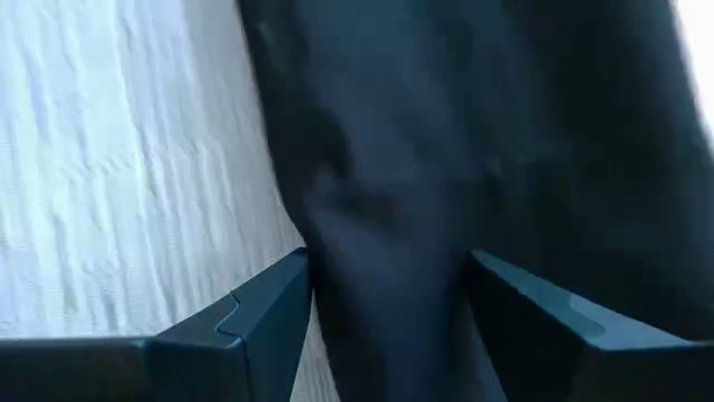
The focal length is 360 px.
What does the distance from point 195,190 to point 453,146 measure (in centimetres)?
8.2

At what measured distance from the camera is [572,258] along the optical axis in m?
0.109

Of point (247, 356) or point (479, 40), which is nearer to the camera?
point (247, 356)

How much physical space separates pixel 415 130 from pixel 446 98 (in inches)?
0.55

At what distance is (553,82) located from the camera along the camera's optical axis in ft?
0.367

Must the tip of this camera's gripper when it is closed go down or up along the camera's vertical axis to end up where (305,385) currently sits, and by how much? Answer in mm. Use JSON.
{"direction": "down", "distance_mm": 38}

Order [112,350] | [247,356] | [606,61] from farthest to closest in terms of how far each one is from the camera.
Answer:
[606,61], [247,356], [112,350]

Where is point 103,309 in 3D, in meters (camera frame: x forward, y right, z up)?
(0.114, -0.081, -0.034)

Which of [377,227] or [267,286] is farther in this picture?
[377,227]

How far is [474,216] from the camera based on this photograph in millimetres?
110

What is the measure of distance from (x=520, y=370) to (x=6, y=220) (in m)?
0.158

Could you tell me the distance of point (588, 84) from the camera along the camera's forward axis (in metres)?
0.109

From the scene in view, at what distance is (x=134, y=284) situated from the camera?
0.114 metres

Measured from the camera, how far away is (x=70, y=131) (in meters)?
0.116

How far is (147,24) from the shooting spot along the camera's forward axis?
11.6 centimetres

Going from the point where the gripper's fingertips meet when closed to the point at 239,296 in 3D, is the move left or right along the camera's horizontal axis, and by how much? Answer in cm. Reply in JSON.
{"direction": "left", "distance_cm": 3.4}

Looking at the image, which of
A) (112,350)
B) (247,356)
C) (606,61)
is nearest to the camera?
(112,350)

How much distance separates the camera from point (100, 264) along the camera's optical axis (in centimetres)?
11.4

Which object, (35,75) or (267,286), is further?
(35,75)

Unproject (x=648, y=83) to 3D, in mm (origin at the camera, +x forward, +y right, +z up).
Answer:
(104, 85, 35)

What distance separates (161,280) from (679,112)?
6.45 inches

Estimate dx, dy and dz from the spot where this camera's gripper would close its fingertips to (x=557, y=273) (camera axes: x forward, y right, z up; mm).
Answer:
(0, 50, -3)

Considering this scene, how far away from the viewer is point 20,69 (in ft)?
0.383

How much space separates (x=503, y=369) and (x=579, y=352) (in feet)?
0.092

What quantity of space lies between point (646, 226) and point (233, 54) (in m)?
0.136

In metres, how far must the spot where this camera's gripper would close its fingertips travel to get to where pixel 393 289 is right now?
0.008

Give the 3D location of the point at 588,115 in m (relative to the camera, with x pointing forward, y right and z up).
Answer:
(0.110, 0.071, 0.027)
